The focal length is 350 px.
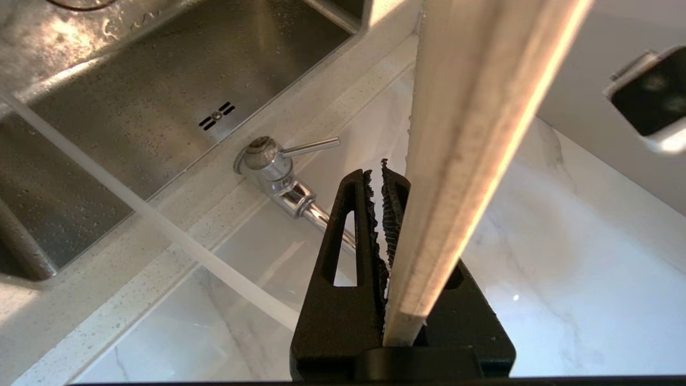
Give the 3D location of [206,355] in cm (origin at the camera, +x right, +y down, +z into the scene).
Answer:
(-16.5, 19.7, 41.9)

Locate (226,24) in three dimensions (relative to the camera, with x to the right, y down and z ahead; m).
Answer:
(-0.164, -0.243, 0.493)

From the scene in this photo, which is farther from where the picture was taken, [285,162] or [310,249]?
[310,249]

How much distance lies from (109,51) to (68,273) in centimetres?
28.5

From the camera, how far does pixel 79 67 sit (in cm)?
43.0

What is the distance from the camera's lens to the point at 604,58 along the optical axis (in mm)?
479

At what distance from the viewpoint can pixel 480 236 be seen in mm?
521

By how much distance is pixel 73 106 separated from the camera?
1.368 ft

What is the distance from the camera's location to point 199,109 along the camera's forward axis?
0.443 meters

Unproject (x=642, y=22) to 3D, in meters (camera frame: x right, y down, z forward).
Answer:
(0.376, -0.214, 0.423)

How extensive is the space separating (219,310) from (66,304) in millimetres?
159

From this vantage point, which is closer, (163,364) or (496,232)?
(163,364)

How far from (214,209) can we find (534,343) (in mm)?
470

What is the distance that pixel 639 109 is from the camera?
189 millimetres

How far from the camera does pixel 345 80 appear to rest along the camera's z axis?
1.820 feet

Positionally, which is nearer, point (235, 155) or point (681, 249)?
point (235, 155)

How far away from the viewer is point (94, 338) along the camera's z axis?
15.99 inches

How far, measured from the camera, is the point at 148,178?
0.402 m

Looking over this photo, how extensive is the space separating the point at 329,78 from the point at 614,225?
49.7 cm

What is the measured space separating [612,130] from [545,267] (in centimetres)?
24.6

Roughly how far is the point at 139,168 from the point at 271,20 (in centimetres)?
28.4
